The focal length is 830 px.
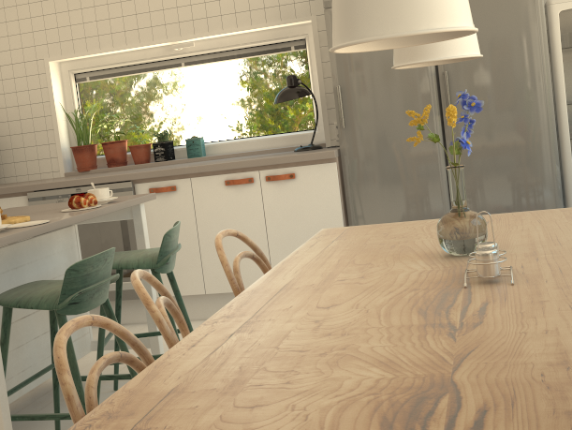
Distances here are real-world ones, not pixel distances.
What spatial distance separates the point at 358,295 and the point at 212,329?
32 cm

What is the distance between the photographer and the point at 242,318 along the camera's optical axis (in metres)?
1.61

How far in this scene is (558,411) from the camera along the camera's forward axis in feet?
3.17

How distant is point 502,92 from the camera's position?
14.4 feet

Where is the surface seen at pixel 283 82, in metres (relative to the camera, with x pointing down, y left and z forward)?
(-0.86, 0.02, 5.38)

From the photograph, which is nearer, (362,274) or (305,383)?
(305,383)

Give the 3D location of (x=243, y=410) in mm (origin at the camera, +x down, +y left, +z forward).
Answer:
(254, 55, 1085)

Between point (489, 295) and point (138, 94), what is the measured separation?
4407 millimetres

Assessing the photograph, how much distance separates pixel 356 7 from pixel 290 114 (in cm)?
419

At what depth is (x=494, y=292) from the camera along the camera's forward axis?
1573 mm

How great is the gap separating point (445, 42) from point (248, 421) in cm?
125

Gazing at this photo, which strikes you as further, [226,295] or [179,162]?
[179,162]

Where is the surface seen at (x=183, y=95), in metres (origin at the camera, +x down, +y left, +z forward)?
(-0.81, 0.69, 5.55)

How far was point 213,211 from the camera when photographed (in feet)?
15.8

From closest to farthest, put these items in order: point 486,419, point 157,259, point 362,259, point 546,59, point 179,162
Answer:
1. point 486,419
2. point 362,259
3. point 157,259
4. point 546,59
5. point 179,162

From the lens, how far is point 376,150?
4.59m

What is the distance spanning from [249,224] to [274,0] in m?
1.44

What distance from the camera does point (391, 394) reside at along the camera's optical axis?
1082 millimetres

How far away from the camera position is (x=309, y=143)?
5353 millimetres

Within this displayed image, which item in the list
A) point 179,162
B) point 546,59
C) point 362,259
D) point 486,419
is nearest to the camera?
point 486,419

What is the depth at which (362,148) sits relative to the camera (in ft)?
15.1

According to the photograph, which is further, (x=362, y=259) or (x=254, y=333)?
(x=362, y=259)

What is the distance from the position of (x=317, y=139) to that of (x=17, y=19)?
2219 mm
